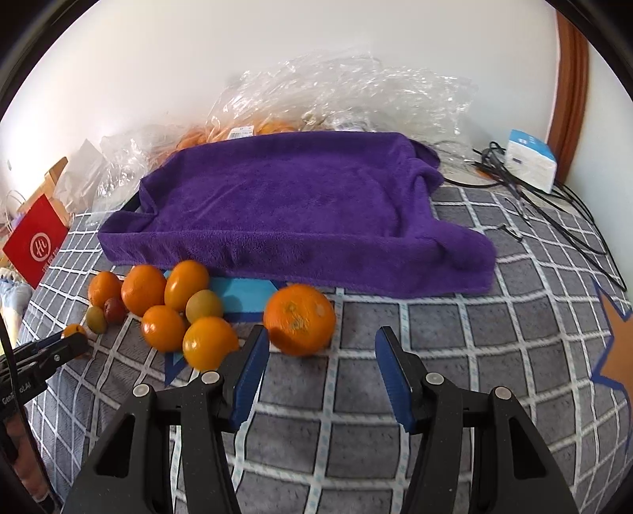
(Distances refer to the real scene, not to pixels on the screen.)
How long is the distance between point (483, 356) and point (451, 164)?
0.265m

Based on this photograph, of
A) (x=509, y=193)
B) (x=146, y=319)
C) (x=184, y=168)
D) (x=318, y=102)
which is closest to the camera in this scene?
(x=146, y=319)

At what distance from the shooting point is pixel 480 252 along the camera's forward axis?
0.464 feet

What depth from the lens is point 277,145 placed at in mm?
292

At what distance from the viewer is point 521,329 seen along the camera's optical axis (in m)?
0.123

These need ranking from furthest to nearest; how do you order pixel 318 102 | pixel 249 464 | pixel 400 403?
pixel 318 102, pixel 249 464, pixel 400 403

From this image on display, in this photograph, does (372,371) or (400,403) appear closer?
(400,403)

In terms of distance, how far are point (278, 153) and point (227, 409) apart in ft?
1.010

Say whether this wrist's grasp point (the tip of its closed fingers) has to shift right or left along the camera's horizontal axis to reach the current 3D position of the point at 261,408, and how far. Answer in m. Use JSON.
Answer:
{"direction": "left", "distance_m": 0.034}

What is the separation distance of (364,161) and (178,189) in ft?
0.818

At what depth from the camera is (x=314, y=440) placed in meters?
0.103

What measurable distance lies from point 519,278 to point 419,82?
0.300 m

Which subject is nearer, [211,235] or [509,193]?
[211,235]

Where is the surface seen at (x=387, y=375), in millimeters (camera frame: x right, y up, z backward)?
(26, -43, -90)

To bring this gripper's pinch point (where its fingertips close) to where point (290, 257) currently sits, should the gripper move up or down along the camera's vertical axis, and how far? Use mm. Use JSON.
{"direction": "up", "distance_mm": 44}

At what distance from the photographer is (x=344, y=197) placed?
226mm

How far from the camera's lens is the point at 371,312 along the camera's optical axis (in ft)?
0.498

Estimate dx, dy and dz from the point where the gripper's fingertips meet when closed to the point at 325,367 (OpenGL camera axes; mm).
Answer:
(1, -20, -2)

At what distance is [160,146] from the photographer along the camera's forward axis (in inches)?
12.49

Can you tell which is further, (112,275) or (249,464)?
(112,275)

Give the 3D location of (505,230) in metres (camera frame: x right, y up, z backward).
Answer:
(0.176, 0.037, -0.183)

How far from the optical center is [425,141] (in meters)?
0.309

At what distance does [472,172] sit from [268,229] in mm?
280

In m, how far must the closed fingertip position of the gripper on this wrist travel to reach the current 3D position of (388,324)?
0.043

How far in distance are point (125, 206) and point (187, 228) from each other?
4.30 inches

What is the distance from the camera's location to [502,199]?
21.8 centimetres

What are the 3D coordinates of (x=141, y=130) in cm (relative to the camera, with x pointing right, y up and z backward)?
(-34.3, 26.4, -31.1)
